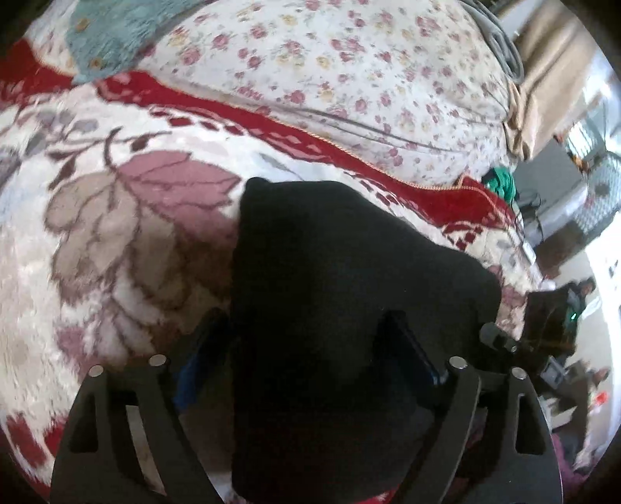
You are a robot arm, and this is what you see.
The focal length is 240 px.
Of the blanket at pixel 117,233 and the quilt at pixel 349,69, the one nearer the lens is the blanket.
The distance from the camera to point 421,151 is 0.443 m.
Of point 165,379 and point 181,297, the one in front from the camera's view is point 165,379.
Out of point 418,94 and point 483,138, the one further from the camera is point 483,138.
The camera sees point 491,121 at a depth of 0.471 m.
